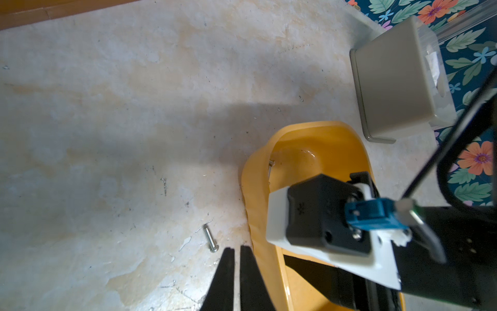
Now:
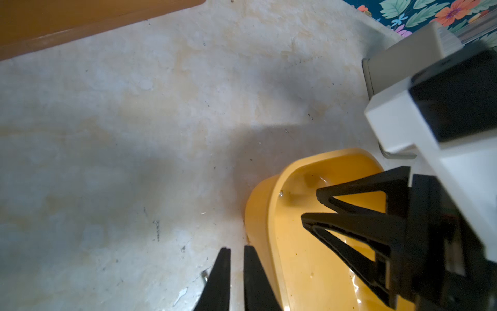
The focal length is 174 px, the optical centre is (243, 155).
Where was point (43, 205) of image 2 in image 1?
[64, 157]
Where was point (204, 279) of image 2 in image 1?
[206, 231]
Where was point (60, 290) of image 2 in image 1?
[82, 229]
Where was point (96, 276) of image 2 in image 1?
[112, 220]
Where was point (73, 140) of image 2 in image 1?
[89, 102]
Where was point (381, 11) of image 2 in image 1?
[370, 6]
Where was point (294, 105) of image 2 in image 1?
[286, 87]
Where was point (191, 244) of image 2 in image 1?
[194, 201]
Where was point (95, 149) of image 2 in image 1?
[108, 111]
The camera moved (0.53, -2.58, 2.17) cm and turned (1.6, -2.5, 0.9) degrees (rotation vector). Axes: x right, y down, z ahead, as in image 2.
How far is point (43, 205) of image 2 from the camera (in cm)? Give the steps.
In image 1: (64, 157)
Lens distortion: small
Without the rotation = (64, 157) rotated by (-1.6, 2.5, -0.9) degrees = (79, 164)
Disparity in y = 164 − 205 = -41 px
Pixels from centre = 164 − 155 = 9 px
Depth = (focal length × move down − pixels from centre × move ahead) / disparity = (174 × (-2.58) − 9 × 2.17) / (-41) = (-448.92 − 19.53) / (-41) = -468.45 / (-41) = 11.4 cm
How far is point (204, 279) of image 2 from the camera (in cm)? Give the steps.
In image 1: (206, 231)
Lens distortion: small, but non-square pixels can throw off triangulation
Depth by eye ≈ 15.4 cm
